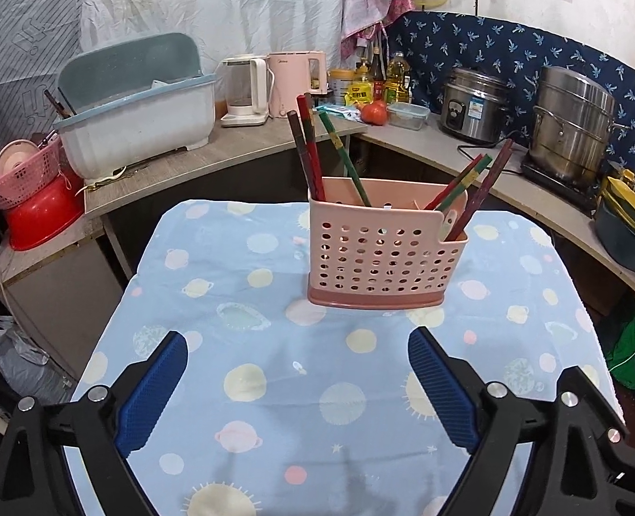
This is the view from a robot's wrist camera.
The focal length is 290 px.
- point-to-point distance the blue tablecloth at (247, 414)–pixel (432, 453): 188mm
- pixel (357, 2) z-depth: 919mm
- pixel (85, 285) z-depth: 530mm
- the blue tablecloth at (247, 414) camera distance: 255mm
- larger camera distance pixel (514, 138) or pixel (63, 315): pixel (514, 138)
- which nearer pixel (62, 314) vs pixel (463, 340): pixel (463, 340)
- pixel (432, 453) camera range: 223mm
